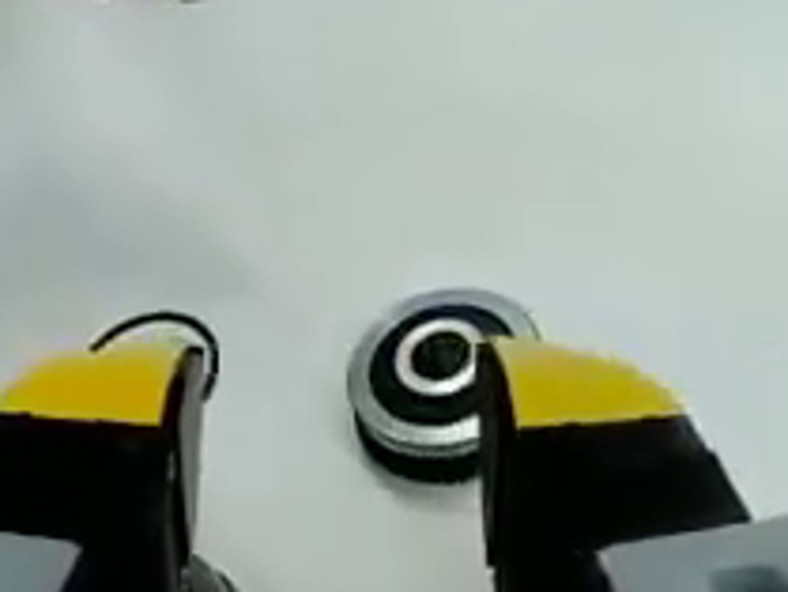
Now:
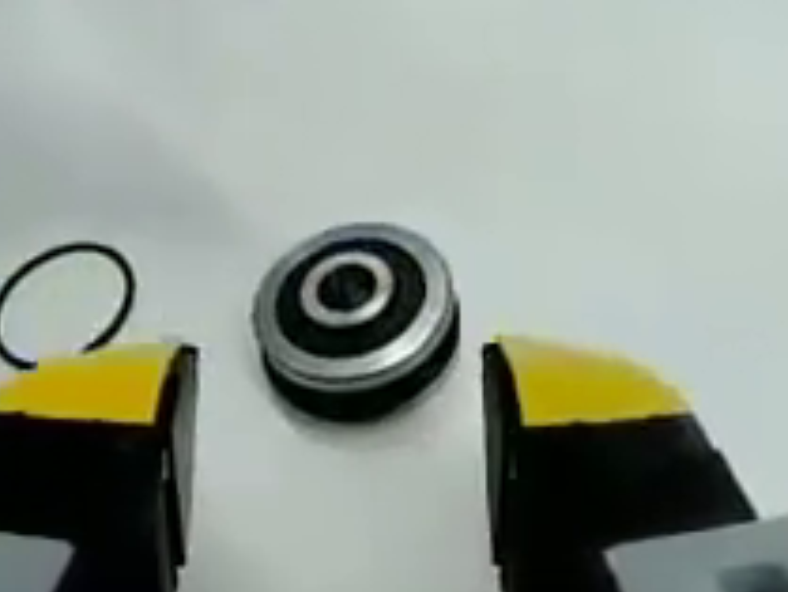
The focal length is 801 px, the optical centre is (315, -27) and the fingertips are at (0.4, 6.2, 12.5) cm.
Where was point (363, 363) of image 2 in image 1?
[461, 430]
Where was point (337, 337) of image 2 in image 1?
[434, 405]
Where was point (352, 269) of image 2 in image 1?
[445, 336]
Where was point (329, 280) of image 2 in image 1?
[422, 349]
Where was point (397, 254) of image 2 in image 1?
[487, 319]
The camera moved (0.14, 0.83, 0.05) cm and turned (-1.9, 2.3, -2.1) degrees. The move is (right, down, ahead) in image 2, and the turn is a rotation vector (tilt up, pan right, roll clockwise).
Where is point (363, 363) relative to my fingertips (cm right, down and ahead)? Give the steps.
Same point in image 1: (461, 430)
Lens distortion: too large to triangulate
Depth: about 13.9 cm
Right of the camera: about 0.9 cm
Down from the camera: about 7.4 cm
From the fingertips = (right, down, depth) - fingertips = (0.9, 7.4, 13.9) - (0.4, 6.2, 12.5) = (0.5, 1.2, 1.4) cm
Between the fingers? maybe
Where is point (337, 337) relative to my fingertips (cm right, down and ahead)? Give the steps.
Same point in image 1: (434, 405)
Lens distortion: too large to triangulate
Depth: about 14.4 cm
Right of the camera: about 0.4 cm
Down from the camera: about 7.1 cm
From the fingertips = (right, down, depth) - fingertips = (0.4, 7.1, 14.4) - (0.4, 6.2, 12.5) = (0.0, 0.9, 1.9) cm
Between the fingers? no
